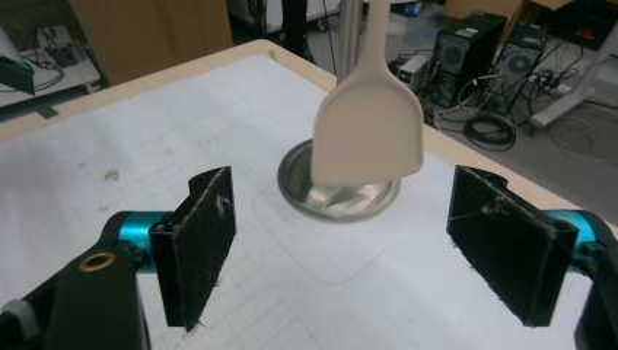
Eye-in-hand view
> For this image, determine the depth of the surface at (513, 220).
Roughly 7.3 centimeters.
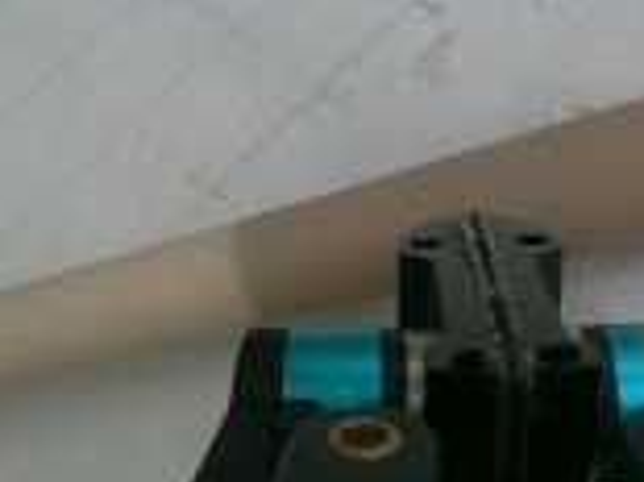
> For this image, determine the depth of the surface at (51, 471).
Roughly 12.5 centimeters.
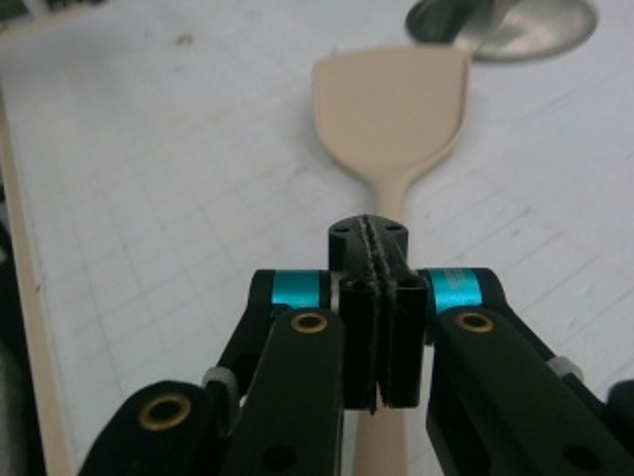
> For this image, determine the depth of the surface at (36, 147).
Roughly 32.8 centimeters.
